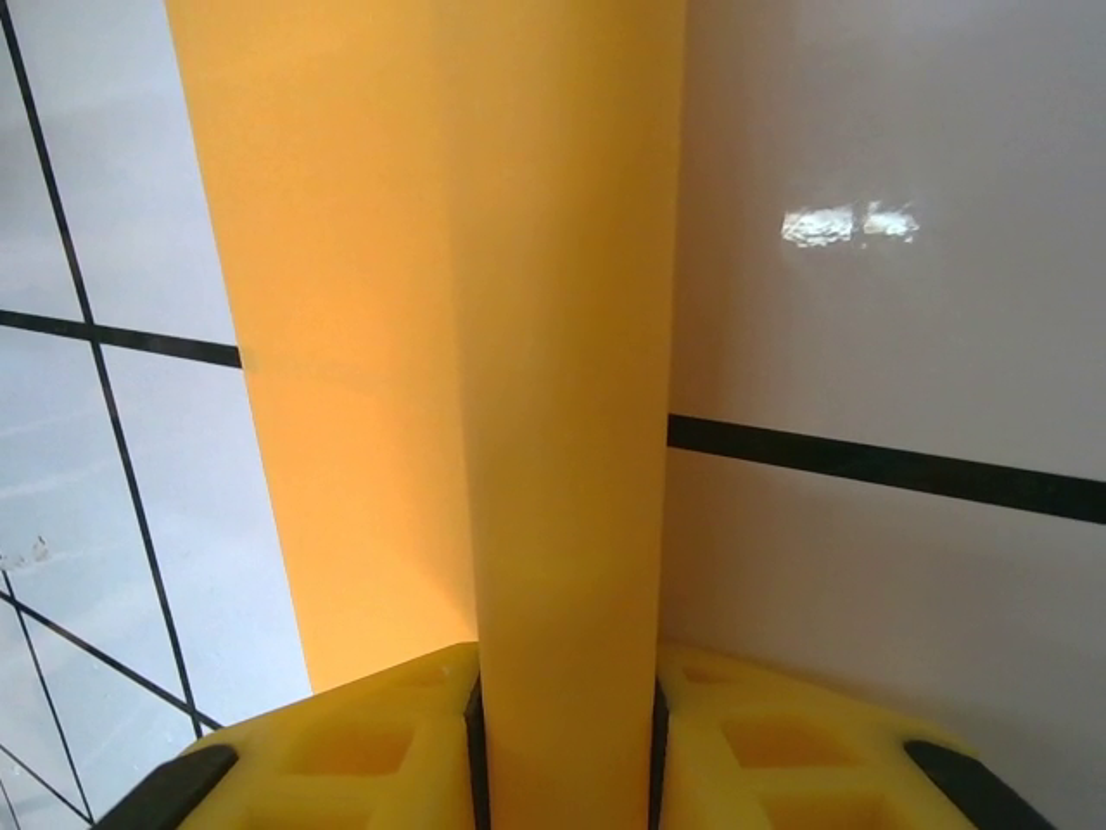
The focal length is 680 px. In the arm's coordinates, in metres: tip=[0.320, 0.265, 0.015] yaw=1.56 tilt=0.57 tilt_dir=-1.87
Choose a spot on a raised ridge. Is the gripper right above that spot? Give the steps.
Raised ridge: pixel (569, 694)
Going straight down, the gripper lands at: (567, 674)
Error right in the image ~ 0.011 m
Error up in the image ~ 0.013 m, ignoring height (the point only appears below the landing spot because of the viewpoint)
Image right, in the arm's axes = (cos(yaw), sin(yaw)) = (cos(1.56), sin(1.56)) = (0.011, 1.000)
Image up, in the arm's axes = (-sin(yaw), cos(yaw)) = (-1.000, 0.011)
Move = error right * image right + error up * image up = 0.011 * (0.011, 1.000) + 0.013 * (-1.000, 0.011) = (-0.013, 0.011) m
Target = tip + move = (0.320, 0.265) + (-0.013, 0.011) = (0.307, 0.276) m
Length of the move = sqrt((-0.013)**2 + 0.011**2) = 0.017 m
Lined up (within 0.02 m)? 0.017 < 0.02, so yes
